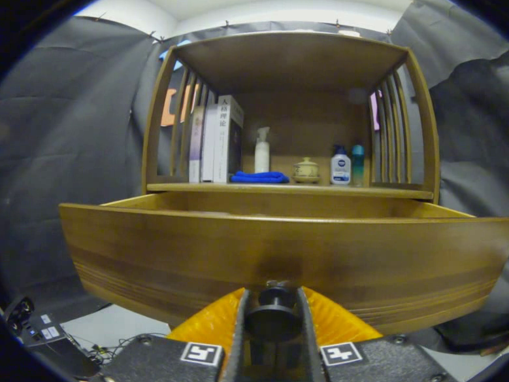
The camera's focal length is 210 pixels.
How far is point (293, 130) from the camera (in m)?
0.651
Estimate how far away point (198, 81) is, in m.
0.501
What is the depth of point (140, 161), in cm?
106.2
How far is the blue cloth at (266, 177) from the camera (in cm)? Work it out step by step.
Physical size ≈ 14.4 cm
Edges: (232, 177), (287, 178)
Apparent size = √((287 - 232)² + (178 - 177)²) = 55 px
Depth = focal length × physical size / apparent size = 210 × 14.4 / 55 = 55.0 cm
